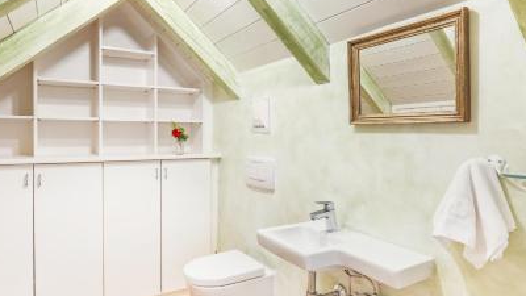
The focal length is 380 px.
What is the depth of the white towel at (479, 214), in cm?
116.3
